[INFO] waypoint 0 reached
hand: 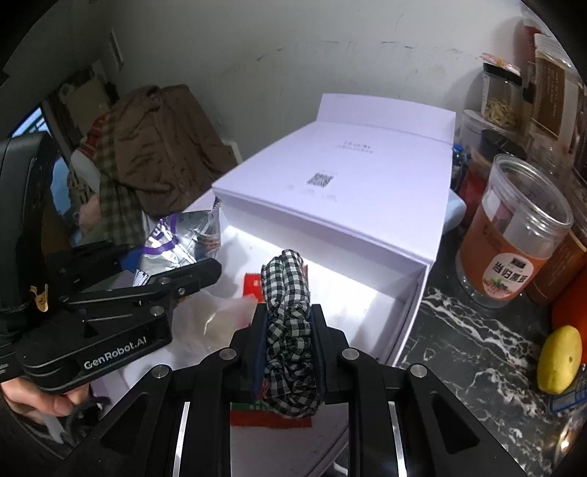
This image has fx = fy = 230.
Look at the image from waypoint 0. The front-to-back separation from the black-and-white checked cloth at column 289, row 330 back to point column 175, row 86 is 43.8 cm.
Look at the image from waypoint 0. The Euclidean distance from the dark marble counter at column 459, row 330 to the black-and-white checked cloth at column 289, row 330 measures 15.0 cm.
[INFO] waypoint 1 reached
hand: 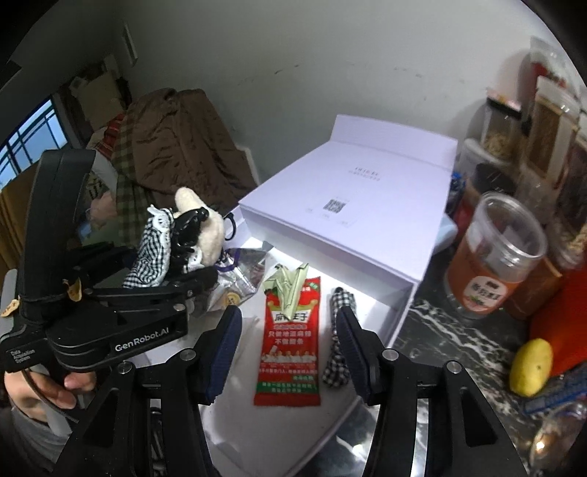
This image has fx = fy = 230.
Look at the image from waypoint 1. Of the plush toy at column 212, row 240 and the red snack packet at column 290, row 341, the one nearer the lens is the plush toy.
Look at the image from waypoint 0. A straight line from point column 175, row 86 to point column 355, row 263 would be 80.2 cm long.
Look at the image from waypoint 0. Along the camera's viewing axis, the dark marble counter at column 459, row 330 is 14.1 cm out.
